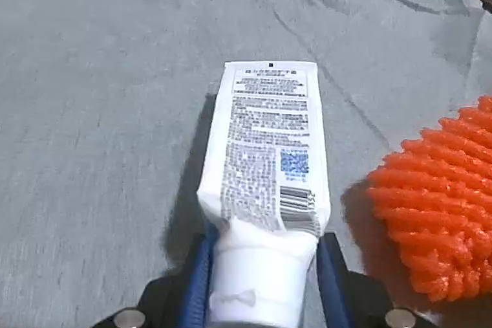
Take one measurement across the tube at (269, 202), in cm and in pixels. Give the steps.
Real size ≈ 4.2 cm
Edges: (200, 205), (329, 201)
Size in pixels = √((329 - 200)² + (205 - 201)²) = 129 px
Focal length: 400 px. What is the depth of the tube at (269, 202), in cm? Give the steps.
Depth = focal length × real size / size in pixels = 400 × 4.2 / 129 = 13.0 cm
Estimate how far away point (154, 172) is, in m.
0.174
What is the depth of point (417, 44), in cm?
29.9
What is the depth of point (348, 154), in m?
0.205
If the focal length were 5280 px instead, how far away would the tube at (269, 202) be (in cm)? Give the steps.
Depth = focal length × real size / size in pixels = 5280 × 4.2 / 129 = 171.9 cm
